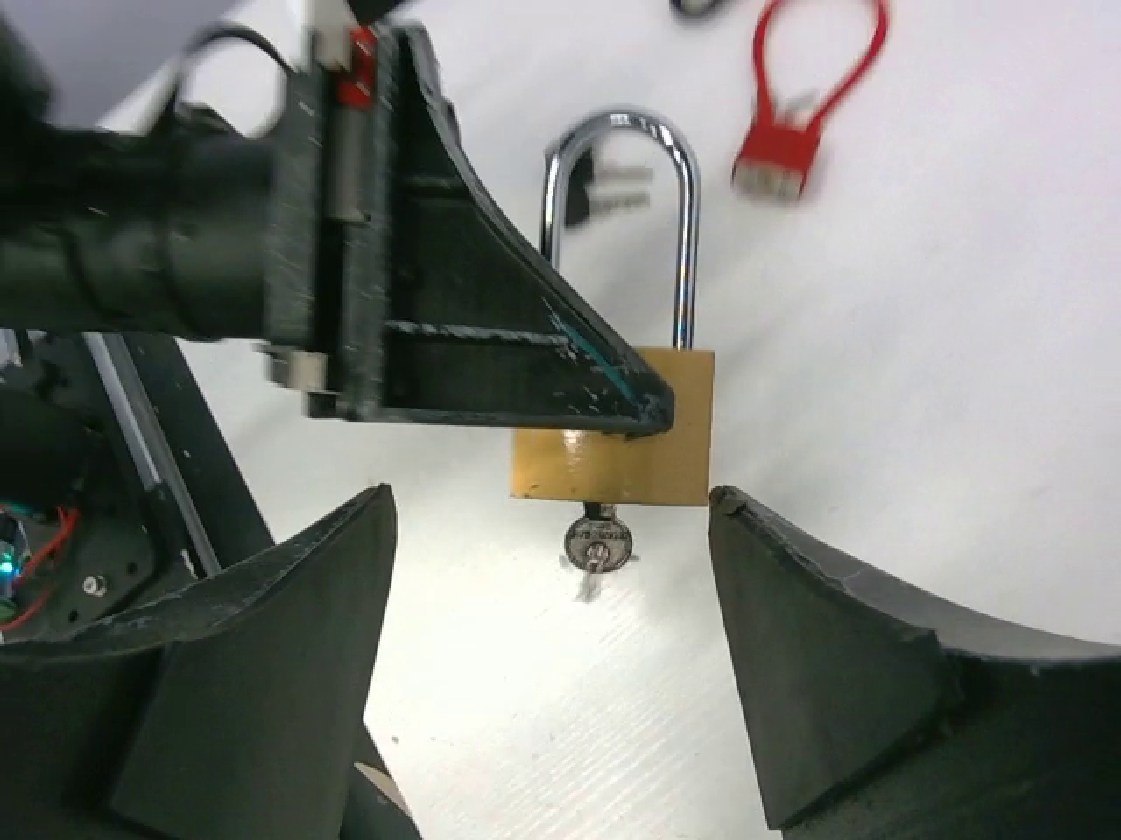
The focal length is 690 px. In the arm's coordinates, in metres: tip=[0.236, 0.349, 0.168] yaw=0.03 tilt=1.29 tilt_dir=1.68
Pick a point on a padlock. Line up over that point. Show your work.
Padlock: pixel (601, 468)
Going straight down, the gripper lands at: (601, 548)
Error right in the picture ≈ 0.004 m
Error up in the picture ≈ 0.020 m
Picture right, in the arm's axes = (cos(yaw), sin(yaw)) = (cos(0.03), sin(0.03)) = (1.000, 0.030)
Picture up, in the arm's axes = (-sin(yaw), cos(yaw)) = (-0.030, 1.000)
Move = error right * picture right + error up * picture up = 0.004 * (1.000, 0.030) + 0.020 * (-0.030, 1.000) = (0.003, 0.020) m
New position = tip + move = (0.236, 0.349) + (0.003, 0.020) = (0.239, 0.369) m
Distance to move = sqrt(0.003^2 + 0.020^2) = 0.02022 m
Lined up before moving (within 0.02 m)? 0.02022 >= 0.02, so no
